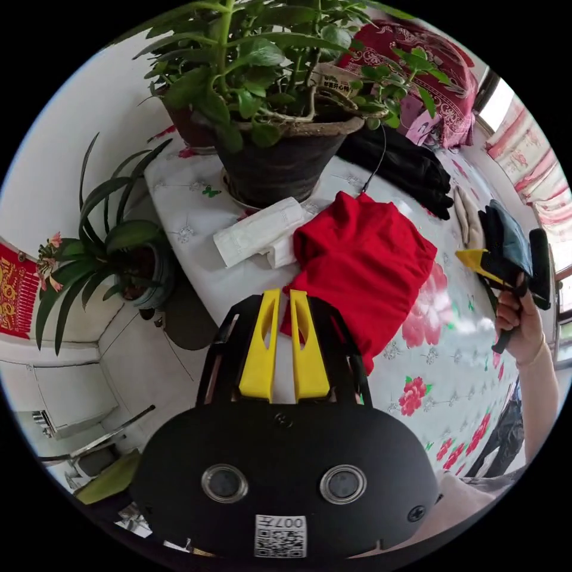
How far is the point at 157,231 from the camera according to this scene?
0.316 meters

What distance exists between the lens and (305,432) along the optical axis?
42 mm

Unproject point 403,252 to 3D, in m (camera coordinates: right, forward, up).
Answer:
(0.228, 0.278, 0.075)

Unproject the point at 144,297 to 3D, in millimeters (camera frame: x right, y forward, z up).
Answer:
(-646, 592, -32)

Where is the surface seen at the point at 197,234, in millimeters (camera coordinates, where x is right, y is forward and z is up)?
(-173, 285, 108)

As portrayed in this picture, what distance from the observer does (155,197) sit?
0.999 feet

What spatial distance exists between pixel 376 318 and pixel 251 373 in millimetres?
245

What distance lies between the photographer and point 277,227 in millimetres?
247

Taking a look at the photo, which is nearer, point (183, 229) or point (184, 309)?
point (183, 229)

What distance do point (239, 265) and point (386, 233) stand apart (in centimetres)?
28.0

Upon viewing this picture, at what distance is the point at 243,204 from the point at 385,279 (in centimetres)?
29.1

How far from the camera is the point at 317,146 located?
0.157 m

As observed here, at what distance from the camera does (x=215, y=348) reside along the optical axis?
0.251 ft

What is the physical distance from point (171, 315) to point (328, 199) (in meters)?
0.856

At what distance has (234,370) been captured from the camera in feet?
0.220

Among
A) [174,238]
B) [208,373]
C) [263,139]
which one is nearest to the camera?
[208,373]

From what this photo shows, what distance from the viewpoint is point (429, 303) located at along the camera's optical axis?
0.989ft

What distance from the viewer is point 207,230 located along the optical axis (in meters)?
0.288

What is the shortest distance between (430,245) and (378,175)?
240 mm

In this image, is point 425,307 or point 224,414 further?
point 425,307

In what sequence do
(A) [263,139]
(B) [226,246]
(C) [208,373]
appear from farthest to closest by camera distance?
(B) [226,246] > (A) [263,139] > (C) [208,373]

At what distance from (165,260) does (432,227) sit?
1.024 metres

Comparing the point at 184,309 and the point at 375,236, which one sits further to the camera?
the point at 184,309
